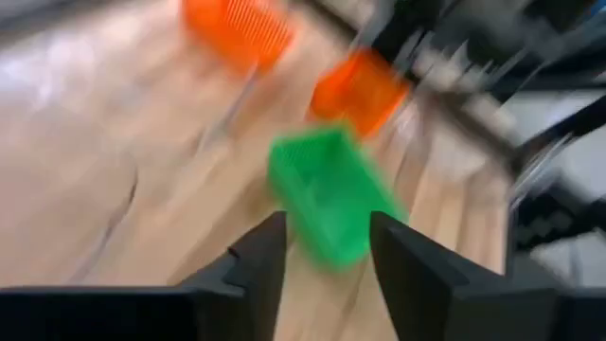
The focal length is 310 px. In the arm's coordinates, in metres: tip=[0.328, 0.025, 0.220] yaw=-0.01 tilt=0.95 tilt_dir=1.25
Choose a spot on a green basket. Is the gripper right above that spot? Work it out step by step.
Green basket: pixel (329, 188)
Spot straight below the gripper: (217, 309)
Offset right in the picture ≈ 0.132 m
Offset up in the picture ≈ 0.163 m
Picture right, in the arm's axes = (cos(yaw), sin(yaw)) = (cos(-0.01), sin(-0.01)) = (1.000, -0.010)
Picture up, in the arm's axes = (-sin(yaw), cos(yaw)) = (0.010, 1.000)
Move = offset right * picture right + offset up * picture up = 0.132 * (1.000, -0.010) + 0.163 * (0.010, 1.000) = (0.134, 0.162) m
New position = tip + move = (0.328, 0.025) + (0.134, 0.162) = (0.462, 0.187) m
Distance to move = sqrt(0.134^2 + 0.162^2) = 0.210 m
Lined up (within 0.02 m)? 0.210 >= 0.02, so no
